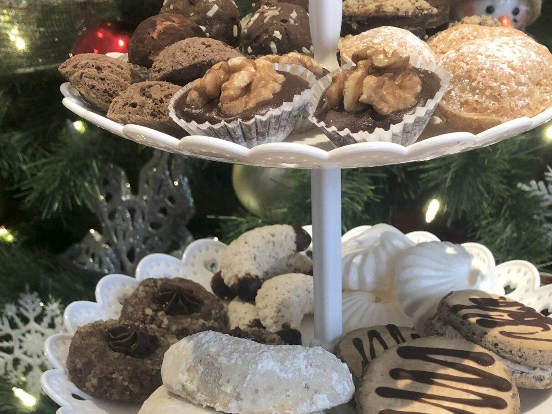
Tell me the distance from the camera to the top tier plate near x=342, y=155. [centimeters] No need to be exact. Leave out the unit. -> 30
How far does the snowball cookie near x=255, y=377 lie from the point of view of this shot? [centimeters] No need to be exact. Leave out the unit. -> 36
